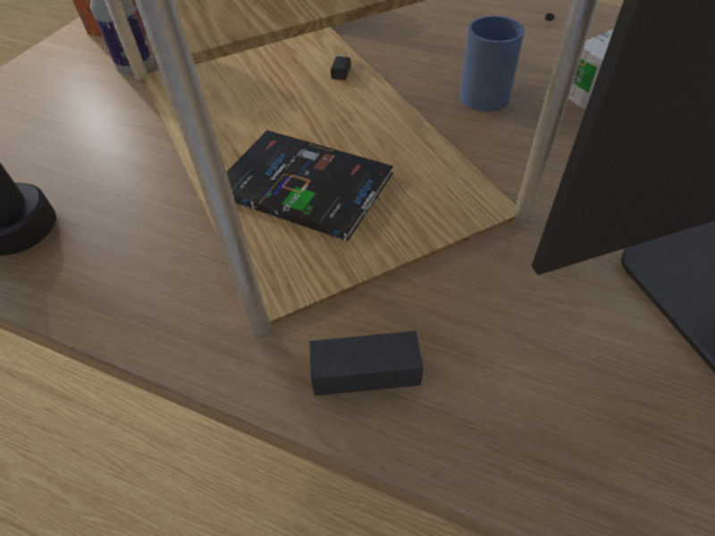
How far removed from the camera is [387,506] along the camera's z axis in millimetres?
1190

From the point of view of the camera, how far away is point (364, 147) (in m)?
0.64

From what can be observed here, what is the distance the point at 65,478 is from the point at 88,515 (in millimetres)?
116

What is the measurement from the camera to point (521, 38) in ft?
2.07

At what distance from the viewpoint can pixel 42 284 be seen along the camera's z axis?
0.53 metres

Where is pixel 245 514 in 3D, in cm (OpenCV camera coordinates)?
(-25.5, 55.9, 119.1)

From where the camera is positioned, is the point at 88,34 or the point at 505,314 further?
the point at 88,34

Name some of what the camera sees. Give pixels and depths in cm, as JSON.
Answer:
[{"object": "charger", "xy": [340, 68], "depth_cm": 72.8}, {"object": "book", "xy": [307, 183], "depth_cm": 58.9}, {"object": "block", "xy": [365, 363], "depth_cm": 42.7}, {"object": "mug", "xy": [491, 62], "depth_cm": 64.0}]

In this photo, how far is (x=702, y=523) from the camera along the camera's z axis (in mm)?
371

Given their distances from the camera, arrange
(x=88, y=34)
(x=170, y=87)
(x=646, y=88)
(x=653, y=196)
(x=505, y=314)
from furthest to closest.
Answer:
(x=88, y=34) → (x=505, y=314) → (x=653, y=196) → (x=170, y=87) → (x=646, y=88)

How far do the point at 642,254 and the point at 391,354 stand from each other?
0.28 m

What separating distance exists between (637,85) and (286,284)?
353 millimetres

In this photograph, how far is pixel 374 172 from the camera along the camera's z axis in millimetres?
596

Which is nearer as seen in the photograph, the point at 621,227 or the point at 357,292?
the point at 621,227

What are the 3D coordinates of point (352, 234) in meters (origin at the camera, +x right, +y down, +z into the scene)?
(-0.005, -0.035, 0.551)

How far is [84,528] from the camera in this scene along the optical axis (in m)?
1.18

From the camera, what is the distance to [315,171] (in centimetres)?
60.2

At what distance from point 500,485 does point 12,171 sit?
654 mm
